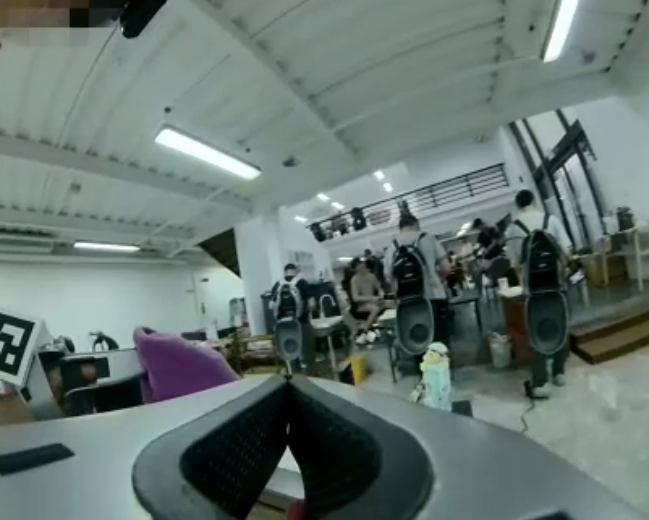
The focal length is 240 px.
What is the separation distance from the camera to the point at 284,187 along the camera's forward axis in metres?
3.581

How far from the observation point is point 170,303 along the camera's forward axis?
4.628 metres

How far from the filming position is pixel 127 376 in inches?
6.98

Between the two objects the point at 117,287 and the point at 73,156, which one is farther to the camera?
the point at 117,287

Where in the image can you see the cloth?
[180, 366]

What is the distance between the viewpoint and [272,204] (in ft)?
12.214

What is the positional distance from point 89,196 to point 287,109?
276.9 centimetres

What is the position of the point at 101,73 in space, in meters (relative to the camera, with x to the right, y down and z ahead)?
(-1.479, -1.305, 1.011)

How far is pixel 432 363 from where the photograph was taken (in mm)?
661

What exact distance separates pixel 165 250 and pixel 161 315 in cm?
139.8

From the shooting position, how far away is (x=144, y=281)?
428.1 cm

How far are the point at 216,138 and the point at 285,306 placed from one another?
1.996 metres

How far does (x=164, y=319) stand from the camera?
4.426 metres

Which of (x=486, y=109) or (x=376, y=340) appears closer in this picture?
(x=486, y=109)

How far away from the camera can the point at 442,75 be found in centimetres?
195.1

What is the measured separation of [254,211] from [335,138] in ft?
6.464

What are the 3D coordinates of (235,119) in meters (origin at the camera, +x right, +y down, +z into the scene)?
(-0.797, -1.322, 1.994)

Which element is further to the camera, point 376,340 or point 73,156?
point 376,340
